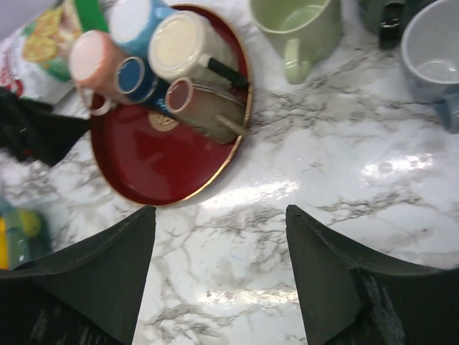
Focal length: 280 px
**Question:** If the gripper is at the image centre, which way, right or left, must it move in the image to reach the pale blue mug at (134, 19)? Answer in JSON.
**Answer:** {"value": "left"}

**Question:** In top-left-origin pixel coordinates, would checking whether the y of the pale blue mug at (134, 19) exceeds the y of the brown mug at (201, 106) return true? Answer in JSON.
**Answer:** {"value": "no"}

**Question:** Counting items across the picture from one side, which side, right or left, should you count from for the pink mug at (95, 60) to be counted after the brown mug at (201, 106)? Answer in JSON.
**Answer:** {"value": "right"}

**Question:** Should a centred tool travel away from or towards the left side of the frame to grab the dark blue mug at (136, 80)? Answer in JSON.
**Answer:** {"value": "towards"}

